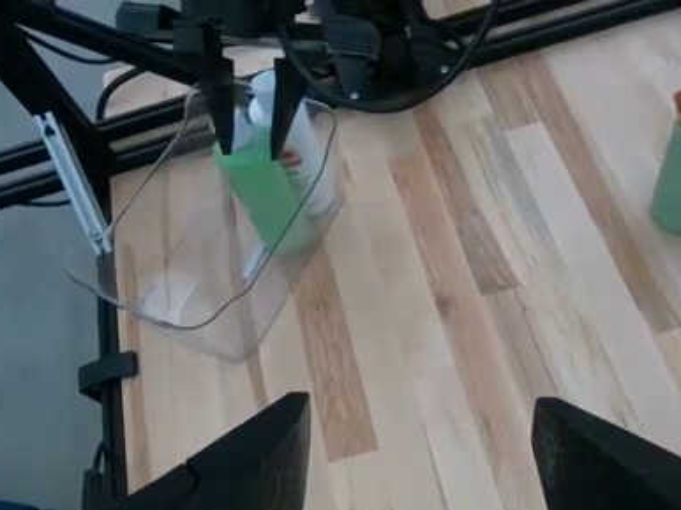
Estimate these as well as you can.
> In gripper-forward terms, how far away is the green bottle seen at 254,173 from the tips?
About 40.8 centimetres
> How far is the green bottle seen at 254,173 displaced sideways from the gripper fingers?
Left by 11.2 centimetres
